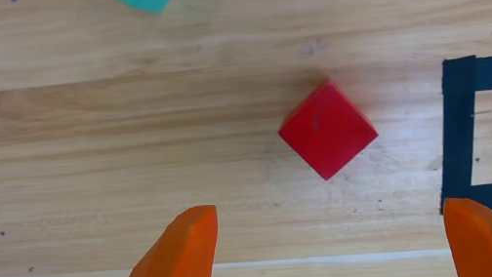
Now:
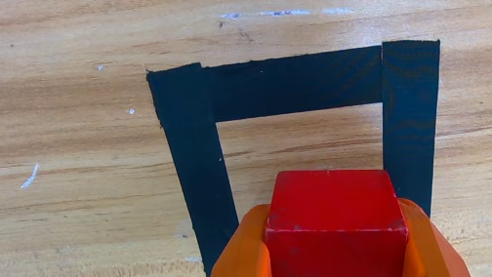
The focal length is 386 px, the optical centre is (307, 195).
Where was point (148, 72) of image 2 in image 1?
[444, 60]
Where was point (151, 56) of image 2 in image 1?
[449, 50]
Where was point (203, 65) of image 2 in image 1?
[477, 56]
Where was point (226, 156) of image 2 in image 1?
[476, 113]
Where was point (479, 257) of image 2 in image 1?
out of view
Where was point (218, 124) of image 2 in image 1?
[476, 92]
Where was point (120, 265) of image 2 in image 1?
[384, 191]
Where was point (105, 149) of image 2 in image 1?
[403, 107]
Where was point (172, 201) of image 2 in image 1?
[434, 143]
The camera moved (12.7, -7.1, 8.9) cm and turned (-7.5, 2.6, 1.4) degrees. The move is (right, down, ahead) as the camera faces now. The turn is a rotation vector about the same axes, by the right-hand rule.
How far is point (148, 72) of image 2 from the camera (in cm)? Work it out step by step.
Match in image 1: (444, 60)
Lens distortion: small
Without the rotation = (444, 60) rotated by (7.5, -2.6, -1.4) degrees = (428, 0)
Disparity in x = 428 − 148 = 280 px
Pixels from centre = 428 − 307 = 121 px
Depth = (focal length × move right − pixels from centre × move ahead) ÷ disparity = (386 × 12.7 − 121 × 8.9) ÷ 280 = (4902.2 − 1076.9) ÷ 280 = 3825.3 ÷ 280 = 13.7 cm
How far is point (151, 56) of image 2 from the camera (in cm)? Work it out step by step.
Match in image 1: (449, 50)
Lens distortion: small
Without the rotation = (449, 50) rotated by (7.5, -2.6, -1.4) degrees = (433, -12)
Disparity in x = 433 − 151 = 282 px
Pixels from centre = 433 − 307 = 126 px
Depth = (focal length × move right − pixels from centre × move ahead) ÷ disparity = (386 × 12.7 − 126 × 8.9) ÷ 282 = (4902.2 − 1121.4) ÷ 282 = 3780.8 ÷ 282 = 13.4 cm
